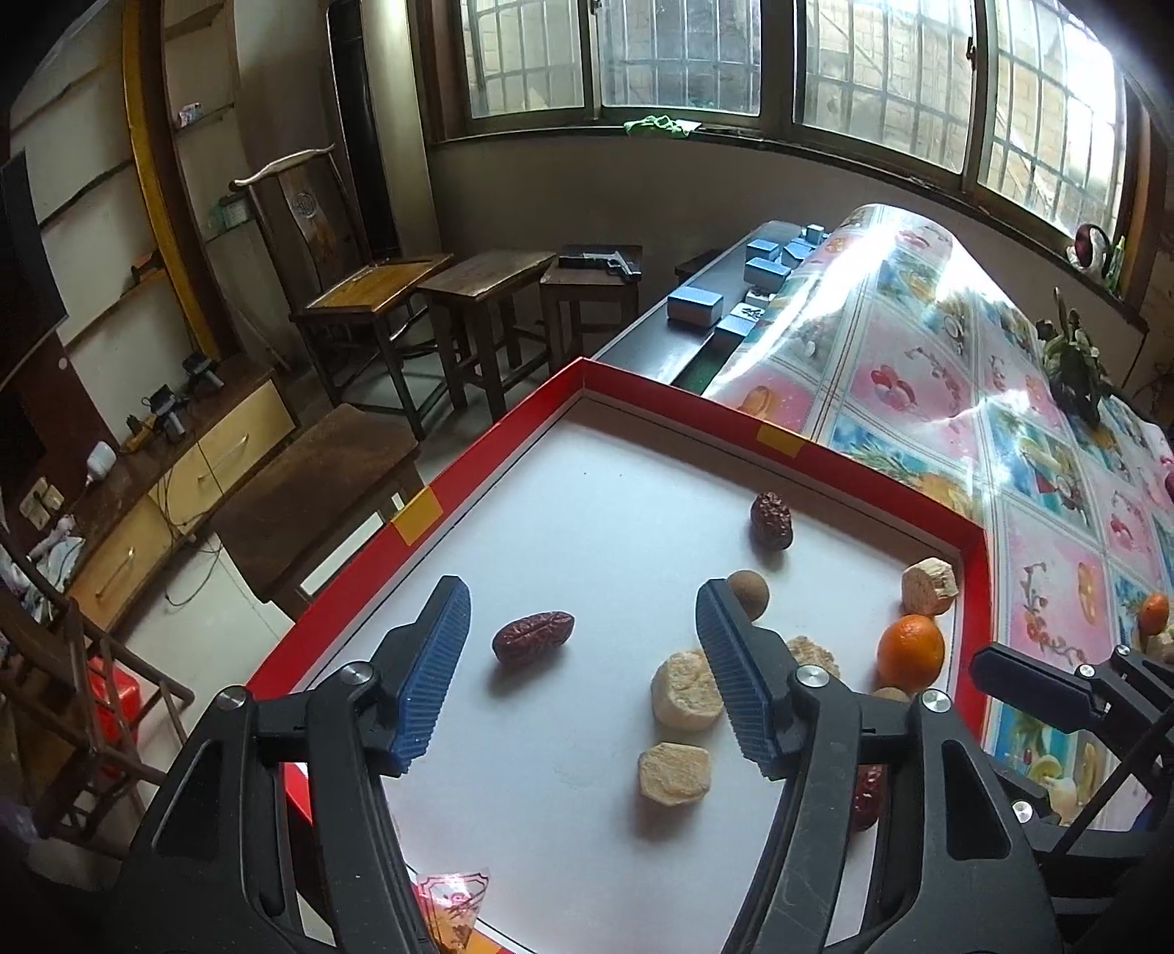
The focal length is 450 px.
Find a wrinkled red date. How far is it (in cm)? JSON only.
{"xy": [527, 637], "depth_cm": 16.0}
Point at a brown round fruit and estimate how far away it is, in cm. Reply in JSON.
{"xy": [756, 601], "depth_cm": 16.2}
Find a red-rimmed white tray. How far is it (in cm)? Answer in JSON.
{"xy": [609, 494], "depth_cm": 22.6}
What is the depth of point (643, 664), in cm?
16.5
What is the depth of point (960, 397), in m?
0.290
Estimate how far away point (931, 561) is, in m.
0.164
